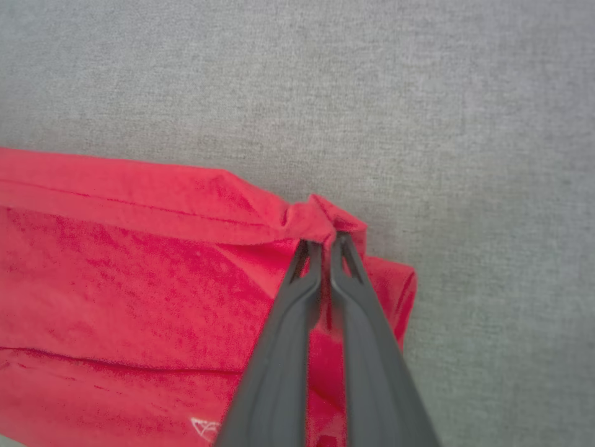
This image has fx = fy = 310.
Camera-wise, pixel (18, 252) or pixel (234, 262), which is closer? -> Pretty sure it's pixel (234, 262).
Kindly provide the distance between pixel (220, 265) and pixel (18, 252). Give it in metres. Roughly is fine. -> About 0.15 m.
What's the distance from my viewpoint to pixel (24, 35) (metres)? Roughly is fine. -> It's roughly 0.25 m from the lens.
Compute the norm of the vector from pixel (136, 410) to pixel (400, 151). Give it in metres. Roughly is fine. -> I'd say 0.19 m.
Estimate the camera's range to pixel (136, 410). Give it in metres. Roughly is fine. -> That's 0.16 m.
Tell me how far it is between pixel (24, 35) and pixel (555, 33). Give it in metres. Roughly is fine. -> I get 0.37 m.
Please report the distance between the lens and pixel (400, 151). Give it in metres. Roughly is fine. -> Looks like 0.14 m.
